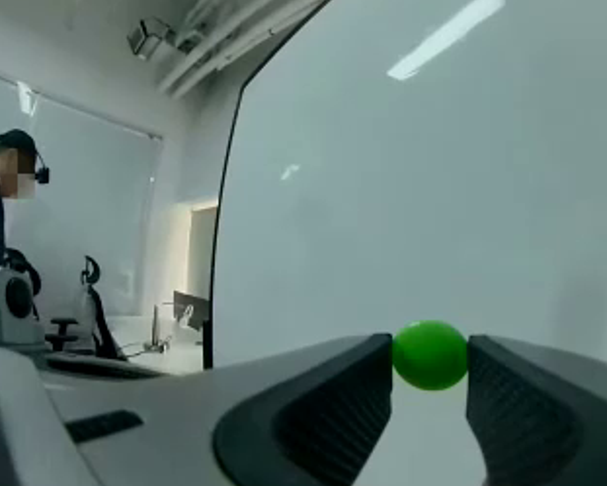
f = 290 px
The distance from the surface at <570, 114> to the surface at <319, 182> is 0.262 m.
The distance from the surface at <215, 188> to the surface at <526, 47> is 2.444 m.
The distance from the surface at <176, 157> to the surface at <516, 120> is 3.146 m.
